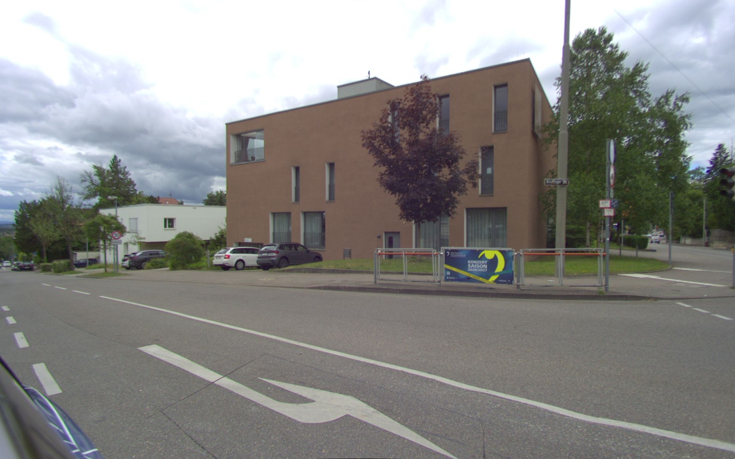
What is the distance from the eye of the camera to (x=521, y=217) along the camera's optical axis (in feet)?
63.4

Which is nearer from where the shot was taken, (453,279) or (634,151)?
(453,279)

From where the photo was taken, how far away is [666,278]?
39.6ft

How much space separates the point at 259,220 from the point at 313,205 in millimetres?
5448

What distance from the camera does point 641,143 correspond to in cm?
1870

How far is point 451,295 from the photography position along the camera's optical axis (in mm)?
9969

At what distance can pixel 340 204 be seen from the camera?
25.3 m

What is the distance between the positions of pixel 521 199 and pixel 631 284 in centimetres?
918

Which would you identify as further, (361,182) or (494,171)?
(361,182)

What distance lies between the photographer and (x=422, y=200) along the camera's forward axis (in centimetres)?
1575

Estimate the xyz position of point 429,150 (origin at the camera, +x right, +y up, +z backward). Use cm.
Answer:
(273, 306, -1541)

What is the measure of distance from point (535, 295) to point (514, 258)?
1.05 m

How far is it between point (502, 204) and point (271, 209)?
16688 mm

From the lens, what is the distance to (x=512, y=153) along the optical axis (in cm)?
1955

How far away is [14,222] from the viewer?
65720mm

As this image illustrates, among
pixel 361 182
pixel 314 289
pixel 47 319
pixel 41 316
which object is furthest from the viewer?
pixel 361 182

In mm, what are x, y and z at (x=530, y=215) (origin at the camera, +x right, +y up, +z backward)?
(8591, 642, -19529)

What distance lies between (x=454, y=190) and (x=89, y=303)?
13247 mm

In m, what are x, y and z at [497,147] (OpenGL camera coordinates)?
(7.05, 4.09, -19.94)

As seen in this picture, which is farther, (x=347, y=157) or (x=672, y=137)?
(x=347, y=157)

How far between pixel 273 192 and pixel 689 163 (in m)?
24.9

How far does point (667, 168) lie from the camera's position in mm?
18139

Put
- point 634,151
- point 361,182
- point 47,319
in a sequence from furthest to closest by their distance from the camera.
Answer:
point 361,182 → point 634,151 → point 47,319
